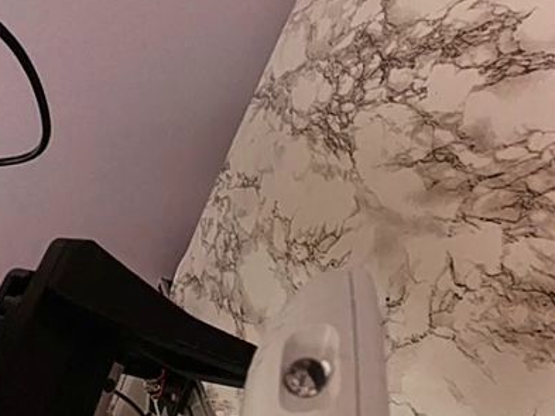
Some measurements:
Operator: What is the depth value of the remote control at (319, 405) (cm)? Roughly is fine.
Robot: About 6 centimeters.
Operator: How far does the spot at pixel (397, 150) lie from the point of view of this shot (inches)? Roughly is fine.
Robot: About 14 inches.
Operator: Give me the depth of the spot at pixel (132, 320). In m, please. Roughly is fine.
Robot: About 0.13 meters.
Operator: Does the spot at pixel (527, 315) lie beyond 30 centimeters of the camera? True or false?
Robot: False.
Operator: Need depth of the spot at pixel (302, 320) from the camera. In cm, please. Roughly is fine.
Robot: About 7 centimeters.
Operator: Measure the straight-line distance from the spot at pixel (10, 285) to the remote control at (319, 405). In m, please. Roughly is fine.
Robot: About 0.13 meters.
